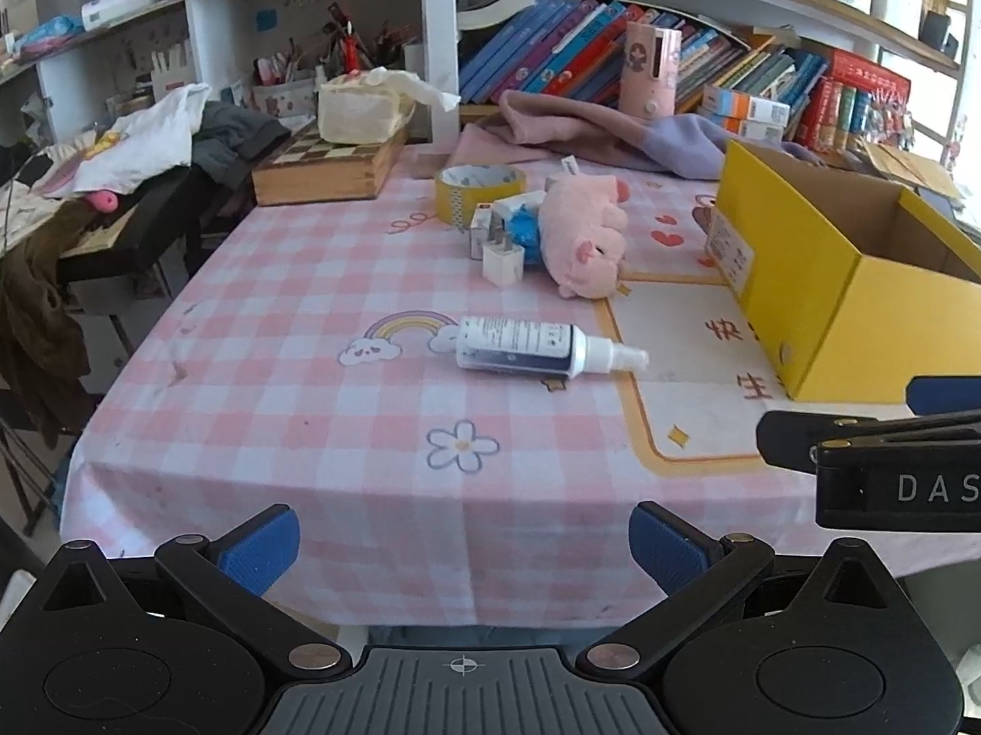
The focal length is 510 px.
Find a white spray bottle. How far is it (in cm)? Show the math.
Pixel: (536, 351)
Endpoints: (453, 341), (648, 359)
Size in the image = √((648 - 453)² + (359 - 341)²) = 196 px
True size ≈ 12.4 cm
Depth = focal length · true size / size in the image = 510 · 12.4 / 196 = 32.3 cm
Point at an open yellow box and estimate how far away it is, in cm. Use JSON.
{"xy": [861, 296], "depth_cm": 23.8}
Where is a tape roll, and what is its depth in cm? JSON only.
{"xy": [480, 192], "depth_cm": 45.0}
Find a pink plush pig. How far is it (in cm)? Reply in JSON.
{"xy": [584, 241], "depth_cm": 35.4}
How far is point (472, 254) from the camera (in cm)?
43.1
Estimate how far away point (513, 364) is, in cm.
30.9
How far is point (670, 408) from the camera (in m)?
0.302
